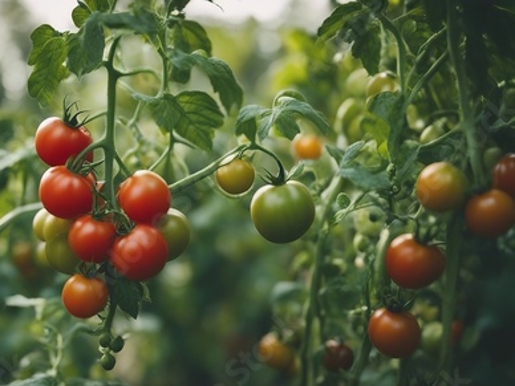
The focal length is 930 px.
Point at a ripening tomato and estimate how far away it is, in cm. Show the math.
Pixel: (413, 261)
Endpoints: (386, 254), (442, 272)
Size in the image = sqrt((442 - 386)^2 + (272 - 254)^2) = 59 px
Actual size: about 4.0 cm
Depth = focal length * actual size / size in the image = 930 * 4.0 / 59 = 63.1 cm
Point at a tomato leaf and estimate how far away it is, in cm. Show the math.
Pixel: (187, 116)
Endpoints: (136, 96), (219, 126)
Size in the image = sqrt((219 - 136)^2 + (126 - 96)^2) = 88 px
Actual size: about 6.7 cm
Depth = focal length * actual size / size in the image = 930 * 6.7 / 88 = 70.8 cm
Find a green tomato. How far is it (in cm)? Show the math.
Pixel: (283, 211)
Endpoints: (252, 218), (313, 204)
Size in the image = sqrt((313 - 252)^2 + (218 - 204)^2) = 63 px
Actual size: about 4.4 cm
Depth = focal length * actual size / size in the image = 930 * 4.4 / 63 = 65.0 cm
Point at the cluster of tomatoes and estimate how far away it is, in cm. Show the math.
Pixel: (100, 220)
Endpoints: (52, 117), (121, 345)
Size in the image = sqrt((121 - 52)^2 + (345 - 117)^2) = 238 px
Actual size: about 16.3 cm
Depth = focal length * actual size / size in the image = 930 * 16.3 / 238 = 63.7 cm
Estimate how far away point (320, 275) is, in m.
0.800
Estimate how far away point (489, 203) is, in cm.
58.9
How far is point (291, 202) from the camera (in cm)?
64.7
